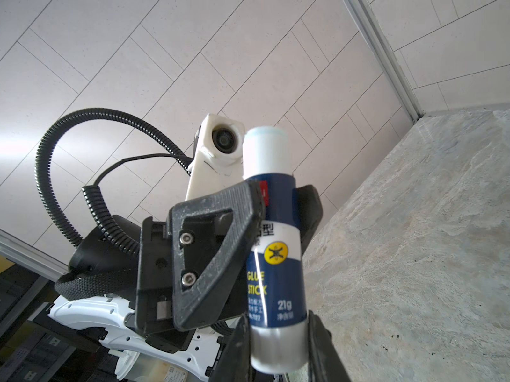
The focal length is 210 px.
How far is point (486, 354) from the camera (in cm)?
26.5
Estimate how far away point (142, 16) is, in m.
0.506
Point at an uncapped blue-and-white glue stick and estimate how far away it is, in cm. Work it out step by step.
Position in the image: (273, 251)
Edge pixels: (251, 251), (300, 249)
Apparent size = √((300 - 251)² + (251 - 249)²) = 49 px
Physical size ≈ 2.0 cm
Depth = focal length × physical size / apparent size = 210 × 2.0 / 49 = 8.6 cm
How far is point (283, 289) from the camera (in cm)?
8.1
